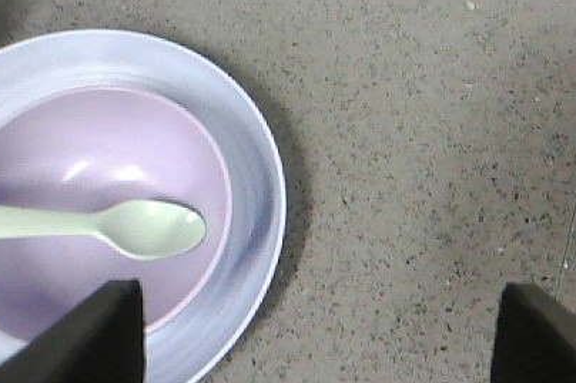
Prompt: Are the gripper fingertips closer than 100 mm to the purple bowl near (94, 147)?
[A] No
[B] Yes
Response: [A]

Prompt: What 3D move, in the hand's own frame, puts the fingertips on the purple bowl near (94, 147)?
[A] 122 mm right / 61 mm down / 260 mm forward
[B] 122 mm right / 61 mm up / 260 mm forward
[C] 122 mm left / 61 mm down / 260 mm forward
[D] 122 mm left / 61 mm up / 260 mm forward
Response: [C]

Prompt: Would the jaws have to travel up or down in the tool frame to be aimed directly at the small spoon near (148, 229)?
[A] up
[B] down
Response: [B]

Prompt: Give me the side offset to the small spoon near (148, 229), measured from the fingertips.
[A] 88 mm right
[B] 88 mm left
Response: [B]

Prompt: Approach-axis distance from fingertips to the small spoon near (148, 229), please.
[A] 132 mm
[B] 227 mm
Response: [B]

